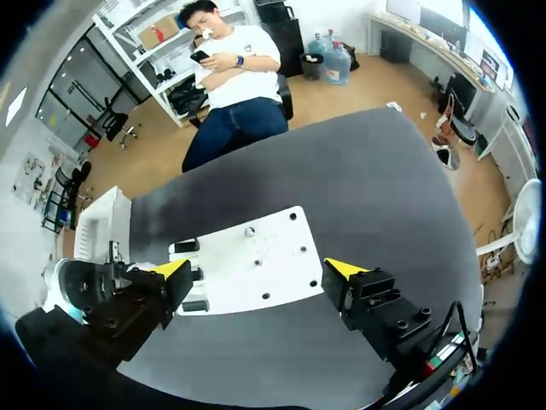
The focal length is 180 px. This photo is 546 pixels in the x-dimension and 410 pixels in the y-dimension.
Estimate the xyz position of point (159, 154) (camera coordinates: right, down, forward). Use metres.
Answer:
(-1.158, -0.504, 1.753)

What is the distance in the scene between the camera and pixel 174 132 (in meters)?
1.837

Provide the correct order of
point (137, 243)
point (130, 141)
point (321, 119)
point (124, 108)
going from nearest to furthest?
point (137, 243)
point (321, 119)
point (130, 141)
point (124, 108)

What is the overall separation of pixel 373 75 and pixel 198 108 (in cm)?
198.6

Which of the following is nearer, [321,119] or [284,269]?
[284,269]

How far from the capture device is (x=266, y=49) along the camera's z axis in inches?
28.38

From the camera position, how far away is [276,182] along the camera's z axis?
1.185ft

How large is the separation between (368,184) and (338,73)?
1.709 meters

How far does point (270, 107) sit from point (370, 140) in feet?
1.925

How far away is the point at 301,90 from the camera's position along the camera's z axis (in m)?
1.561

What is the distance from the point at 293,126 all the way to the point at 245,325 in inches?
55.87

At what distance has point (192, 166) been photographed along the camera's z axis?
31.72 inches

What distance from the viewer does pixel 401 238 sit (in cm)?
25.0

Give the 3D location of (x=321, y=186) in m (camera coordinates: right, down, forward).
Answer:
(0.111, -0.024, 0.332)

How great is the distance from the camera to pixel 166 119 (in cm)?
205.2

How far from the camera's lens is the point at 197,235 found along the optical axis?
360 millimetres

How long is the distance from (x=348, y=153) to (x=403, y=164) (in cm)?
13.5

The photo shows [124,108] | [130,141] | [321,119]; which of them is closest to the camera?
[321,119]

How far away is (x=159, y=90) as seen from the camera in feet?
4.316

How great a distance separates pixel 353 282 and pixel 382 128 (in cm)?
42.8

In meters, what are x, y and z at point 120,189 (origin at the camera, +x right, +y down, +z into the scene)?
(-1.790, -0.124, 1.755)

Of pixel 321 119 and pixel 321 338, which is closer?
pixel 321 338

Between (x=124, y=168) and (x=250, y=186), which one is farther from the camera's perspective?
(x=124, y=168)
